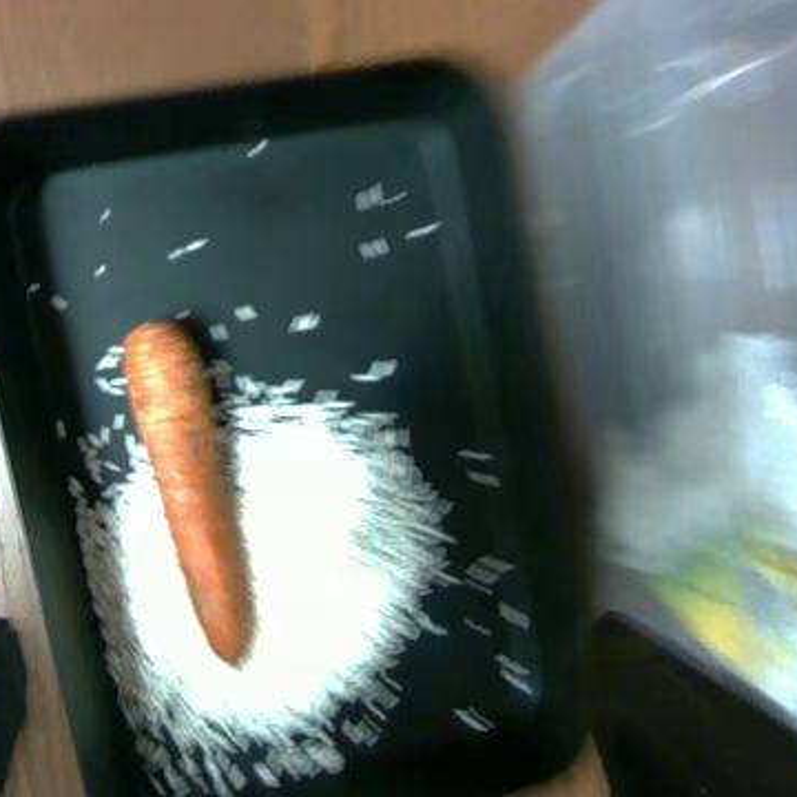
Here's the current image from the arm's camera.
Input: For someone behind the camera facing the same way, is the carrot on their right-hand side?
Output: no
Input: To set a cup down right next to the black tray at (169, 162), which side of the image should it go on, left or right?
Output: left
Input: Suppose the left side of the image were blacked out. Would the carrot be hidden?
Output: yes
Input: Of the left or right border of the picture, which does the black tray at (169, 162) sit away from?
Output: right
